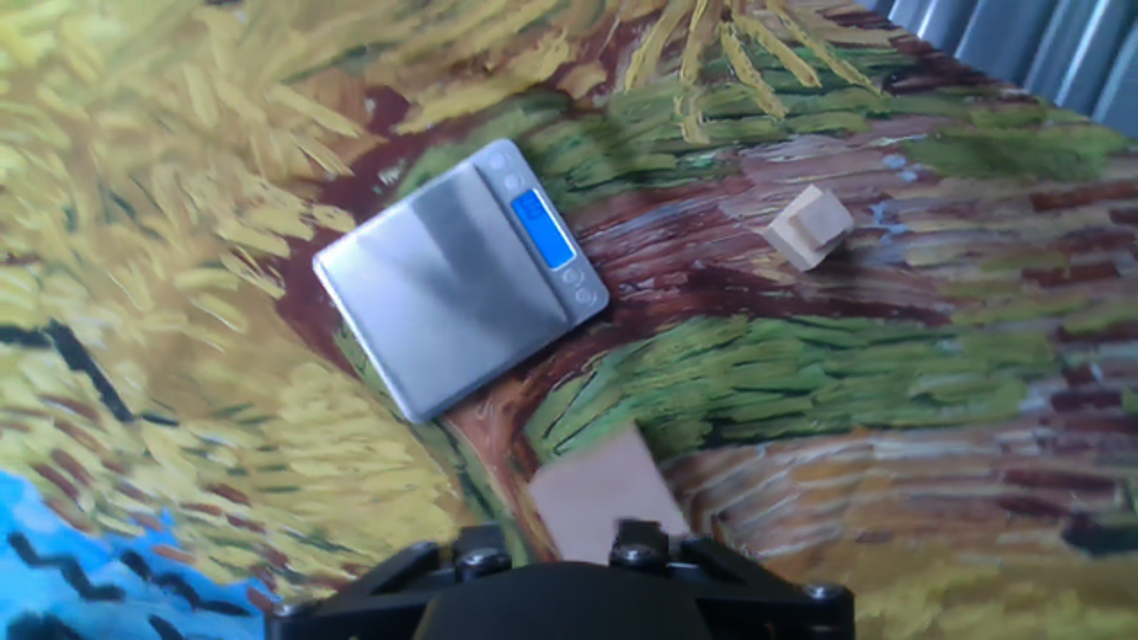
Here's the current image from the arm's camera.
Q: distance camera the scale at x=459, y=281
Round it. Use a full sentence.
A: The scale at x=459, y=281 lies at roughly 42 centimeters from the camera.
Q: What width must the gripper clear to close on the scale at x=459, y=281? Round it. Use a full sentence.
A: For the scale at x=459, y=281, the width is 12 centimeters.
